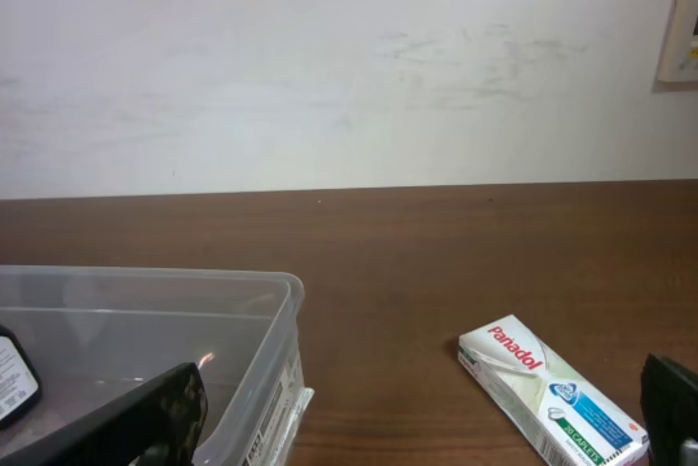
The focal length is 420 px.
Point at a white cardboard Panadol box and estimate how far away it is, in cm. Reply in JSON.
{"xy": [574, 426], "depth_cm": 23.8}
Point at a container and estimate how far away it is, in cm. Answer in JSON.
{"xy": [109, 324], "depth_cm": 28.9}
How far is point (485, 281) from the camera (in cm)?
41.5
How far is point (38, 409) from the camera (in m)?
0.30
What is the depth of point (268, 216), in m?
0.56
